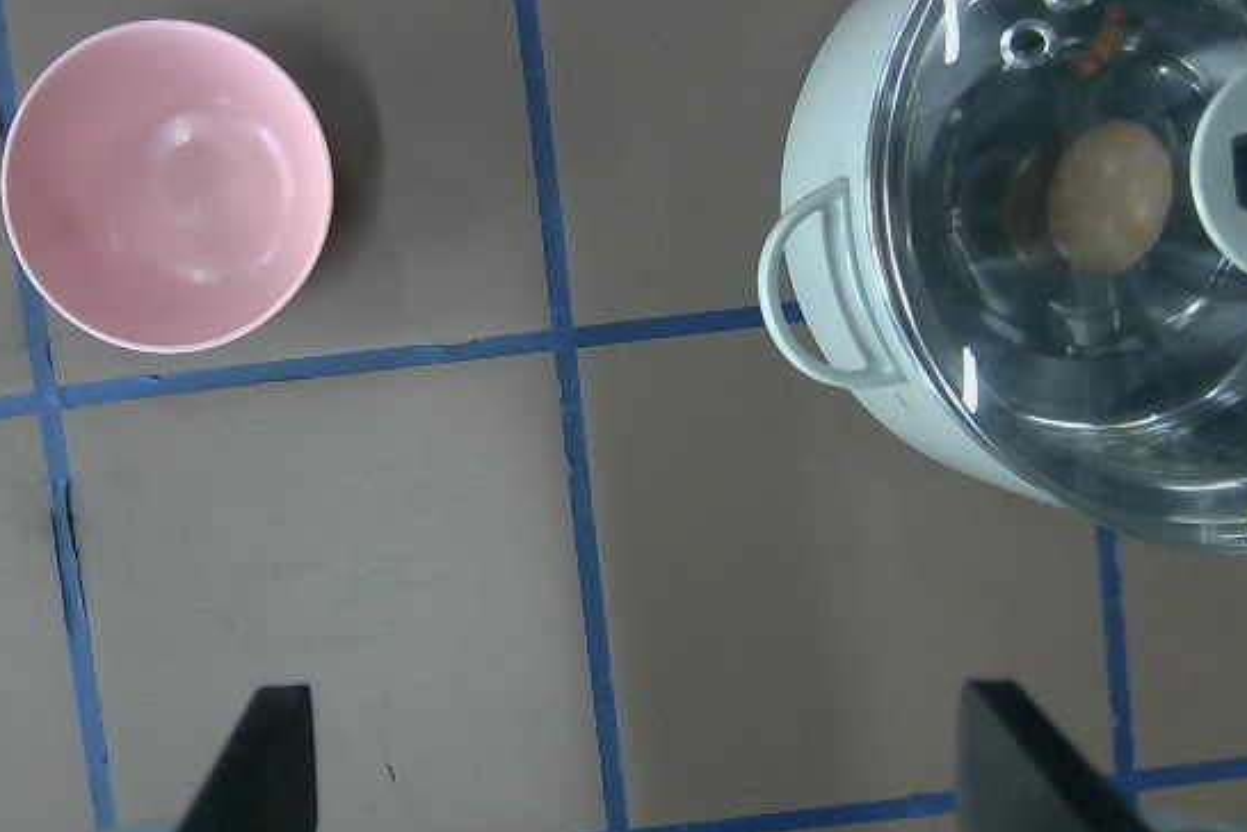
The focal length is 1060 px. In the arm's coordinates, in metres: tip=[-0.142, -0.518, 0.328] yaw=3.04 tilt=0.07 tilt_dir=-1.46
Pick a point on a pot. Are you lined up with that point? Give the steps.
Pot: at (1022, 234)
Where the gripper would land: (585, 425)
Error right in the image ≈ 0.165 m
Error up in the image ≈ 0.082 m
Image right, in the arm's axes = (cos(yaw), sin(yaw)) = (cos(3.04), sin(3.04)) = (-0.995, 0.101)
Image up, in the arm's axes = (-sin(yaw), cos(yaw)) = (-0.101, -0.995)
Move = error right × image right + error up × image up = 0.165 × (-0.995, 0.101) + 0.082 × (-0.101, -0.995) = (-0.172, -0.065) m
Target = tip + move = (-0.142, -0.518) + (-0.172, -0.065) = (-0.314, -0.583) m
Length of the move = √((-0.172)² + (-0.065)²) = 0.184 m
Lined up (within 0.02 m)? 0.184 ≥ 0.02, so no
